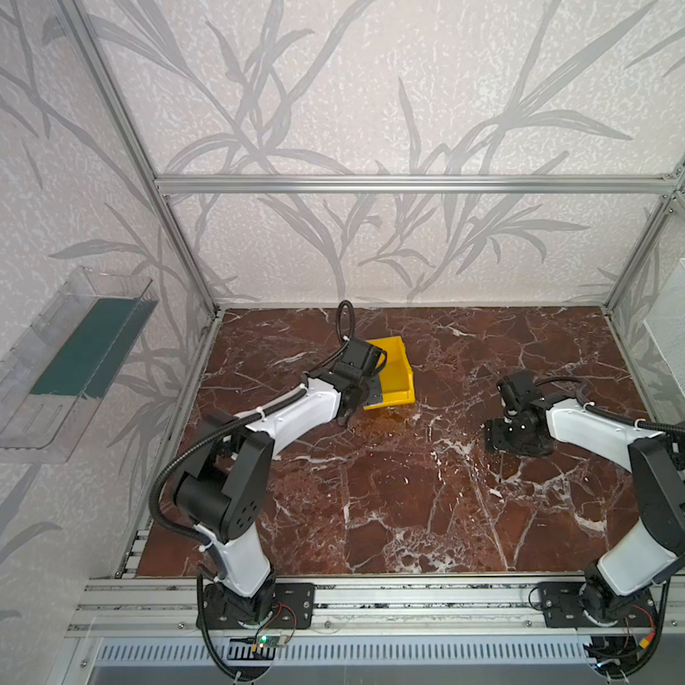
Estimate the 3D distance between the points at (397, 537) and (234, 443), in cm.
45.2
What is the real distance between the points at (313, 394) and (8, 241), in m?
0.504
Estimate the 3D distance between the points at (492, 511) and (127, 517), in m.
0.772
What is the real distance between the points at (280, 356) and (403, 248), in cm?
44.0
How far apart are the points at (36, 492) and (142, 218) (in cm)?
58.9
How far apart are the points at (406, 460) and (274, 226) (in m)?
0.664
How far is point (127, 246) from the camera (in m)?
0.901
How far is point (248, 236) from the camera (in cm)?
109.4
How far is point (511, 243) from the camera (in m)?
1.125
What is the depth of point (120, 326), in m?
0.694
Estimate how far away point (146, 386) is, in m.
0.971
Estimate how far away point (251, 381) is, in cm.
107.5
